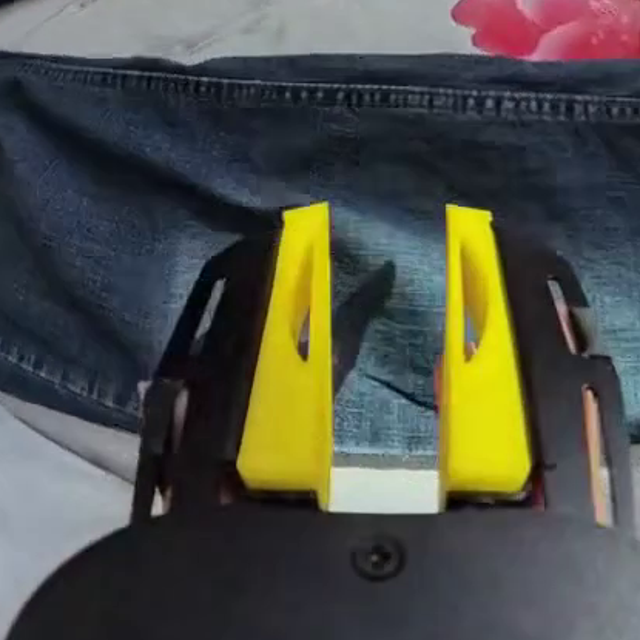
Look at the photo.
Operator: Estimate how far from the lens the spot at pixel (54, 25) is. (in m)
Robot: 0.287 m.
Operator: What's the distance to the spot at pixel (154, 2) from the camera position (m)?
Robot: 0.266 m.
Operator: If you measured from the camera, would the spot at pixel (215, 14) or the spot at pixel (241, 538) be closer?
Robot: The spot at pixel (241, 538).
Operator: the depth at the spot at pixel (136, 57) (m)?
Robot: 0.257 m.
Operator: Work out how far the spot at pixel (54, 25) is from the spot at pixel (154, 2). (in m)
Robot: 0.112 m.
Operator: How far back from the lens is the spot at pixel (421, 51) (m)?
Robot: 0.234 m.
